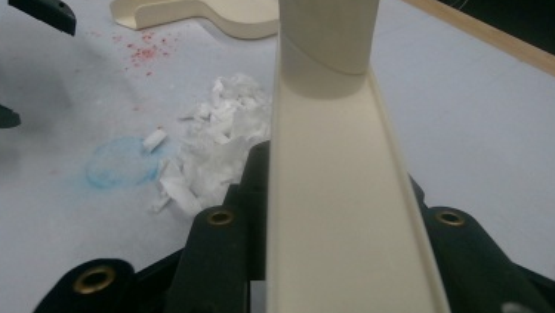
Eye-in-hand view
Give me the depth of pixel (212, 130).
23.1 centimetres
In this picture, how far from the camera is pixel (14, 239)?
17.8 centimetres
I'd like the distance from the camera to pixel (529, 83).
30.8 centimetres
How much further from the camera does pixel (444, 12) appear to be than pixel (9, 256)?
26.6 centimetres
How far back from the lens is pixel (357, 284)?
6.2 centimetres
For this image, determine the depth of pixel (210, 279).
5.7 centimetres
